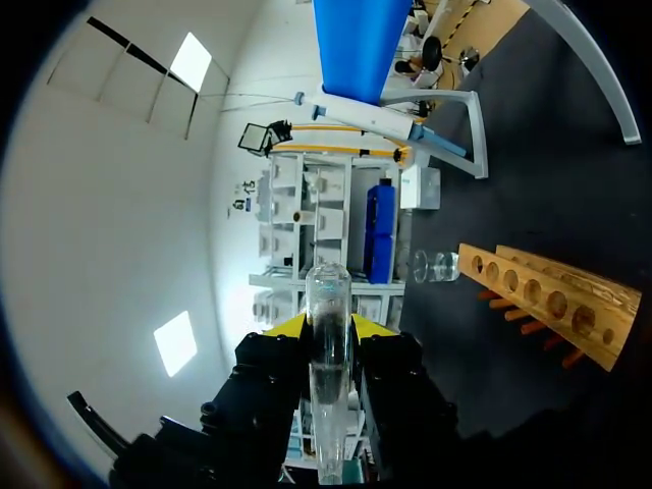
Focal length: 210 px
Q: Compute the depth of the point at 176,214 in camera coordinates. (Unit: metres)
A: 1.806
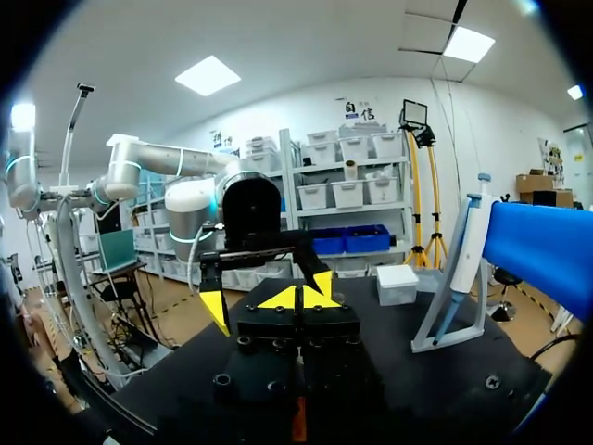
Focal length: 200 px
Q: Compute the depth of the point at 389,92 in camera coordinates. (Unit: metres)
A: 1.963
